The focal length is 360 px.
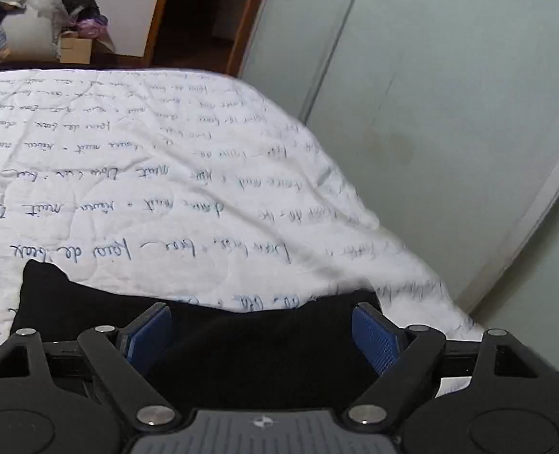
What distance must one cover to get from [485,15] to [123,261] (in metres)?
0.740

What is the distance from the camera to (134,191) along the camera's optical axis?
0.373 metres

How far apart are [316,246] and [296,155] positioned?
0.184 meters

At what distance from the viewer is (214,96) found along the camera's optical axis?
659 mm

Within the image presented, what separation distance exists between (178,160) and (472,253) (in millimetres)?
530

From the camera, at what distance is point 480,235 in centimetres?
59.0

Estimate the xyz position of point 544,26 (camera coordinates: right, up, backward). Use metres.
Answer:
(0.465, 0.344, -0.427)

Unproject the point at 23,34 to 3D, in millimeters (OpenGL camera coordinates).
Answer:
(-1463, 1112, -1476)

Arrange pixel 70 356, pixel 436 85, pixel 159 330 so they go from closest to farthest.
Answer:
pixel 70 356
pixel 159 330
pixel 436 85

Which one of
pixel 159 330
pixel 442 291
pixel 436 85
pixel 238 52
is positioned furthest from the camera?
pixel 238 52

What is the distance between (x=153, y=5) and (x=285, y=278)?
277.2cm

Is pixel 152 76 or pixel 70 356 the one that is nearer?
pixel 70 356

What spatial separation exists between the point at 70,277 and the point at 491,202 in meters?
0.637

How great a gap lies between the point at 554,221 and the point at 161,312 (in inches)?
23.90

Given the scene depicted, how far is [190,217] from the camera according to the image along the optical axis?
367 mm

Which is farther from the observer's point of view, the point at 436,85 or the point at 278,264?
the point at 436,85

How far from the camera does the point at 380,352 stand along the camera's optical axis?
0.367 ft

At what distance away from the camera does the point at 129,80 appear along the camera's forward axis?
0.627 metres

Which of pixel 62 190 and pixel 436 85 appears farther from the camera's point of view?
pixel 436 85

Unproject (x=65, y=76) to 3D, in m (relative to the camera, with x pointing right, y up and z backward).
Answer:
(-0.415, 0.294, -0.574)

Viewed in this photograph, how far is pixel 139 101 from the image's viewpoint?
55.9cm

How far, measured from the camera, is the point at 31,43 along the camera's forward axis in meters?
1.544

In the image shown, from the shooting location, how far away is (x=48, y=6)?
1.579 metres
